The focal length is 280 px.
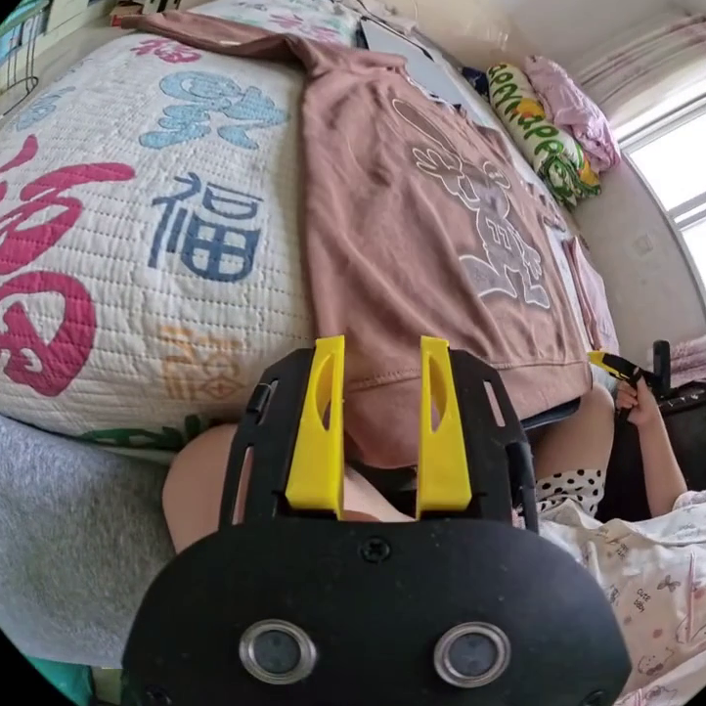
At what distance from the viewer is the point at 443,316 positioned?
329 mm

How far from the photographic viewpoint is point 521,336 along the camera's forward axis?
430 mm

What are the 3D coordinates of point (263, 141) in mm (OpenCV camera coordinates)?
(-128, -279, 292)

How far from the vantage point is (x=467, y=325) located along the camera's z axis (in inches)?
13.80

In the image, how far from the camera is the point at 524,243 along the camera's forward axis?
22.65 inches

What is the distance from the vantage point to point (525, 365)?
0.410 meters

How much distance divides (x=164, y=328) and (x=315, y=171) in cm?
24.6

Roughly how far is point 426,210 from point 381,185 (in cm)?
7.9

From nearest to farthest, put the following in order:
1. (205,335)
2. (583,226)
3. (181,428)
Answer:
(205,335), (181,428), (583,226)

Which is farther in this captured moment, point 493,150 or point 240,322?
point 493,150

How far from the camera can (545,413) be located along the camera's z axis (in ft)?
1.437

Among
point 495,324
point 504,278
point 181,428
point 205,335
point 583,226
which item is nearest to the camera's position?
point 205,335

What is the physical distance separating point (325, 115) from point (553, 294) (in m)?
0.681

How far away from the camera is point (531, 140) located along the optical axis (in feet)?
4.158

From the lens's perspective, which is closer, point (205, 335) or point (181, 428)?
point (205, 335)

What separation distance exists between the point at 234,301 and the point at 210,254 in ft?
0.160

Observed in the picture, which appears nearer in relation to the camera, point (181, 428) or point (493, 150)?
point (181, 428)

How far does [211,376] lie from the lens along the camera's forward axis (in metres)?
0.236

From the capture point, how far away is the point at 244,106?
29.0cm

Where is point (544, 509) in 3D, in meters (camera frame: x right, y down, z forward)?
(0.438, 0.383, 0.489)

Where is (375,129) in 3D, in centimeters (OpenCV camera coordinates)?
(3.0, -39.8, 39.0)

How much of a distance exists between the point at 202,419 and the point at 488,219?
2.039 feet

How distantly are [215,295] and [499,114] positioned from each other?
256.1 centimetres
